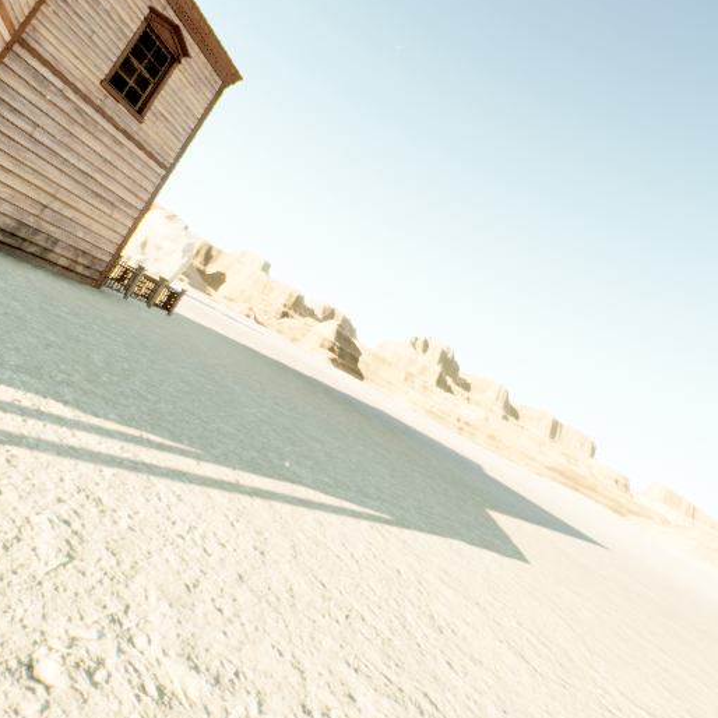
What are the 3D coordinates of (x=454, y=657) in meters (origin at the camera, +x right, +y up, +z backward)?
(0.61, -1.85, -2.91)

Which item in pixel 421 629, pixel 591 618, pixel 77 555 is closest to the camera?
pixel 77 555

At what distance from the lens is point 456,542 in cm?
570

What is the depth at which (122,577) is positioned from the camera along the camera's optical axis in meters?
2.10

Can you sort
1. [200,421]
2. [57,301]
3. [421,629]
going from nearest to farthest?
[421,629]
[200,421]
[57,301]

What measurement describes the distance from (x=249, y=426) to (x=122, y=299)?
28.9 feet

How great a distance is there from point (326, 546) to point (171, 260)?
160 feet

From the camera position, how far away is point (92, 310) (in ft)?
27.6

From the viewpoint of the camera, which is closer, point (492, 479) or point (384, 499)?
point (384, 499)

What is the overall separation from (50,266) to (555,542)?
1333 cm

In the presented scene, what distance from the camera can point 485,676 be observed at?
287cm

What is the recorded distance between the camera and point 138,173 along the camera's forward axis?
11398mm

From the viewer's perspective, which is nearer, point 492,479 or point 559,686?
point 559,686

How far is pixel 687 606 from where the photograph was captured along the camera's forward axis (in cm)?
1162

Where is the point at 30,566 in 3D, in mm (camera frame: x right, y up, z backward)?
(-1281, -802, -1896)

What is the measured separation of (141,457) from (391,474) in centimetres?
528

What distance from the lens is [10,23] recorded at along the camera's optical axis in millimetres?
7391

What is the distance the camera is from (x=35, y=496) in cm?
234

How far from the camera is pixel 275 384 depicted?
12.0 m

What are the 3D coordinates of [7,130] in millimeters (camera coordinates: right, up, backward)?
(-6674, 4384, -8593)

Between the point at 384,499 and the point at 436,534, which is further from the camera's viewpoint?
the point at 384,499

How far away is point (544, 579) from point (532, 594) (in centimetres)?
123

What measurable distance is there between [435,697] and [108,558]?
1755 mm
